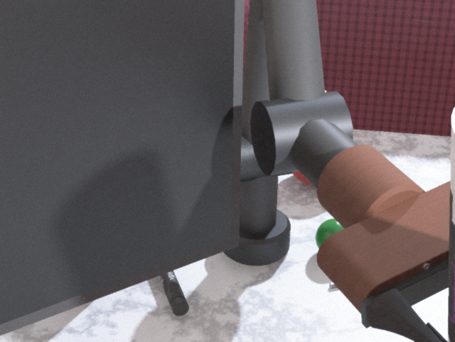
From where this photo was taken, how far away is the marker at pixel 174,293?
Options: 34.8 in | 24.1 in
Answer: 34.8 in
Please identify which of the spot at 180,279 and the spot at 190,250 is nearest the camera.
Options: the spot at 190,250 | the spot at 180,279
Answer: the spot at 190,250
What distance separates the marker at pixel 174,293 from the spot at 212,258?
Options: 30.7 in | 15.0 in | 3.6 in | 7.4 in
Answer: 3.6 in
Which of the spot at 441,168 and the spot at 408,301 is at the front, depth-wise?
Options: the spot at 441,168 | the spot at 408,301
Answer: the spot at 408,301
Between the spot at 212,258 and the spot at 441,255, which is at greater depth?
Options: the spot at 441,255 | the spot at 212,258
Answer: the spot at 212,258
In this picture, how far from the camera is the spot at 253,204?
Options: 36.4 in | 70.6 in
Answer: 36.4 in
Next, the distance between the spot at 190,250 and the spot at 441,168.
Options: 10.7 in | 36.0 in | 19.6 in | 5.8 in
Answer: 19.6 in
